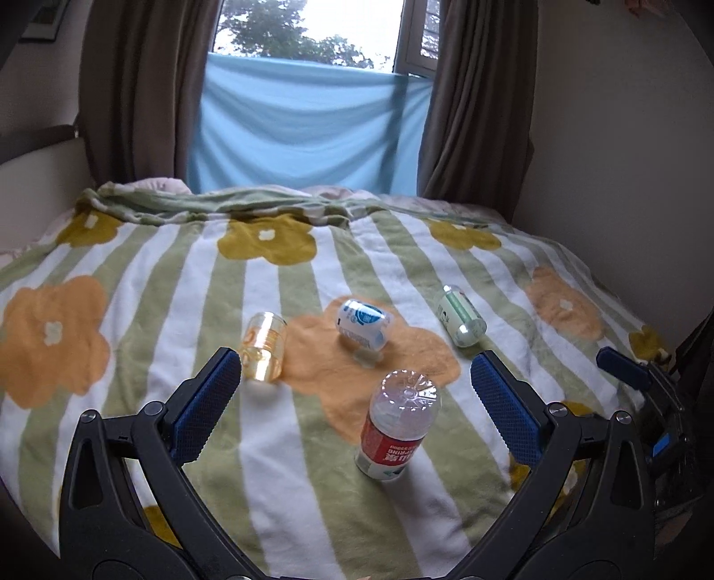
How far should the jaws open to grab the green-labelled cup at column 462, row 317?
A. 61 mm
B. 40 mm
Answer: A.
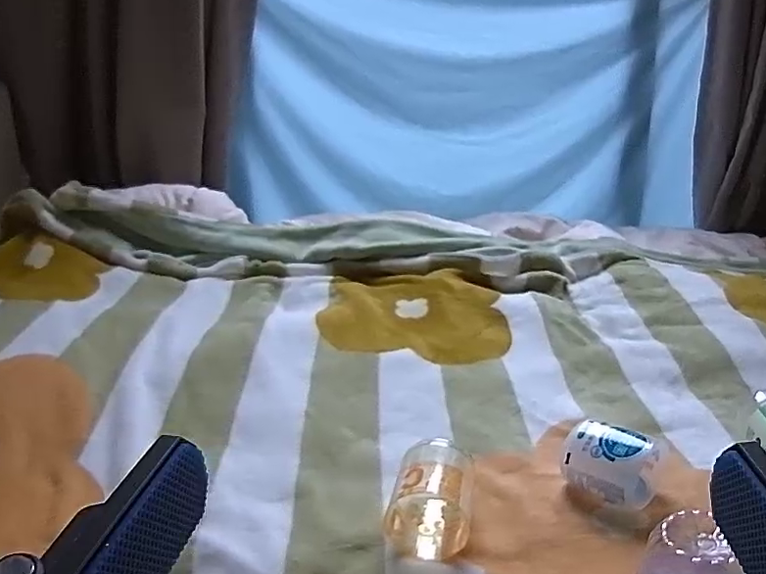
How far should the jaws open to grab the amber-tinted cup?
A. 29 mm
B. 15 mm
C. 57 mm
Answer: C.
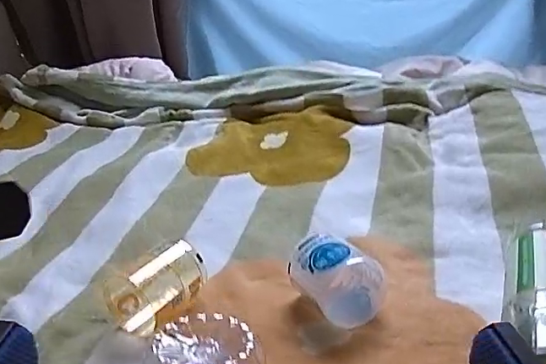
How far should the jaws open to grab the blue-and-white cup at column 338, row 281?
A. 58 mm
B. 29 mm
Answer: A.
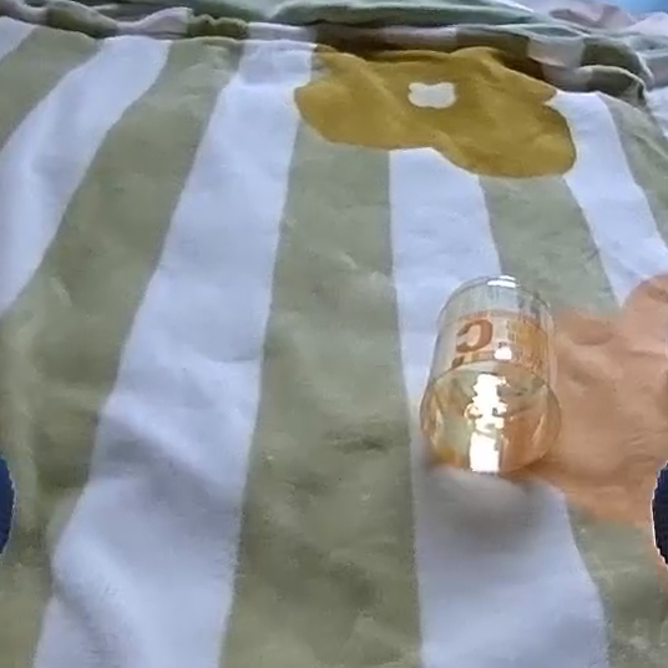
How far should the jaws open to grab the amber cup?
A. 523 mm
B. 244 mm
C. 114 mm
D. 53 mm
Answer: D.
